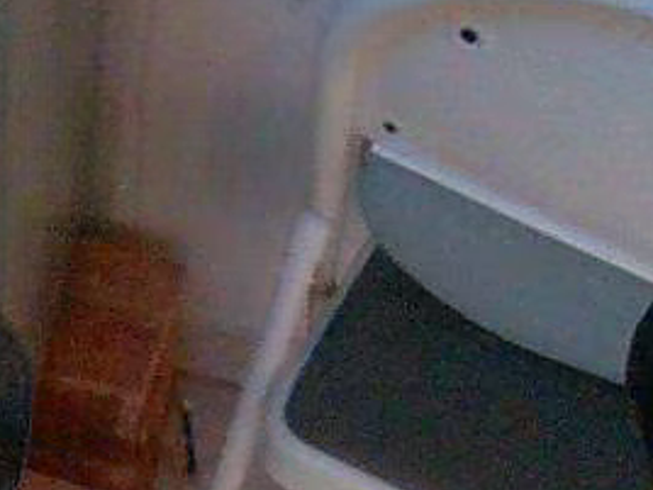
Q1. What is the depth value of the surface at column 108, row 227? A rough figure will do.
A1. 99cm.

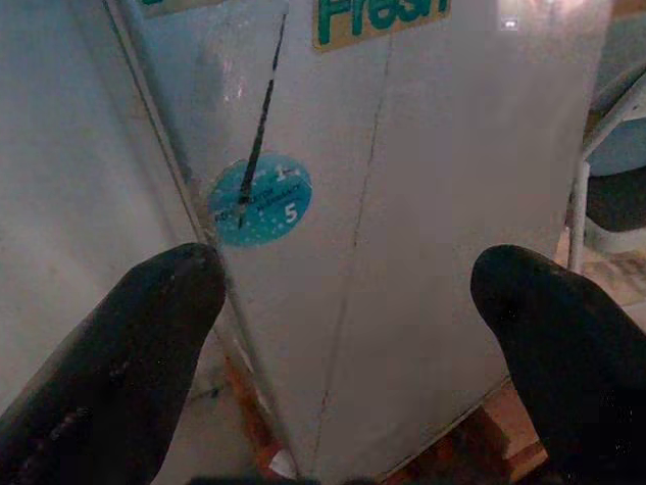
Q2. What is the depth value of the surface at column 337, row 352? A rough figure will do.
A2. 38cm.

